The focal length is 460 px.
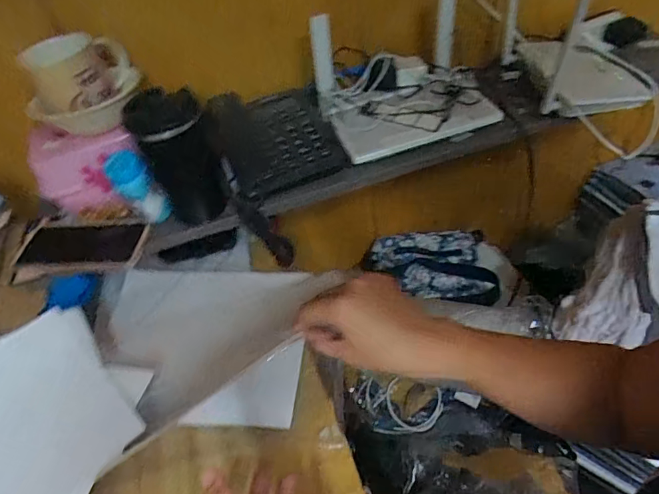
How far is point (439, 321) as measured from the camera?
346mm

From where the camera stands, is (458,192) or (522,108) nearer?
(522,108)

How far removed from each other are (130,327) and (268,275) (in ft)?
0.592

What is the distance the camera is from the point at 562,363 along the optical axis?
350 mm

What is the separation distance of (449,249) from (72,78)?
2.603 feet

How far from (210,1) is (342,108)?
0.244 m

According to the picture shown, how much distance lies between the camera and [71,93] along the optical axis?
52.6cm

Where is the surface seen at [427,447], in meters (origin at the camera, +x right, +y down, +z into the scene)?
(0.160, 0.326, 0.744)

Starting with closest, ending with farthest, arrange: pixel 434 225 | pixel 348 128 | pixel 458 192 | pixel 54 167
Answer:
pixel 54 167 → pixel 348 128 → pixel 458 192 → pixel 434 225

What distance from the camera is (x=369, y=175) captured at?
2.053 ft

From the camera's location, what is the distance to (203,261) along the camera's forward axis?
0.618m

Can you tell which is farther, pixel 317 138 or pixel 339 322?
pixel 317 138

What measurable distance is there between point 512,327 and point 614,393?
0.363 metres

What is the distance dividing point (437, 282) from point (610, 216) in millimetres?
488

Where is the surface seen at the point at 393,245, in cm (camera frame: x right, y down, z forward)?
(13.6, -0.4, 97.3)

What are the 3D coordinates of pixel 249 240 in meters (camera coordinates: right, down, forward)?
(-0.109, -0.009, 0.618)

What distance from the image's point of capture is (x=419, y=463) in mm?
716

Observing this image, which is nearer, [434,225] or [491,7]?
[491,7]

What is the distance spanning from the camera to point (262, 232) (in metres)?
0.617

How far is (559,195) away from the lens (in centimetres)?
115.9

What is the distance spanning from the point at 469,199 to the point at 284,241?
648 mm

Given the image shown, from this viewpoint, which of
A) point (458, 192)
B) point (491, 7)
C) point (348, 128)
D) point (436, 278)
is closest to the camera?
point (348, 128)

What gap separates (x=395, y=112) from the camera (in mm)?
662
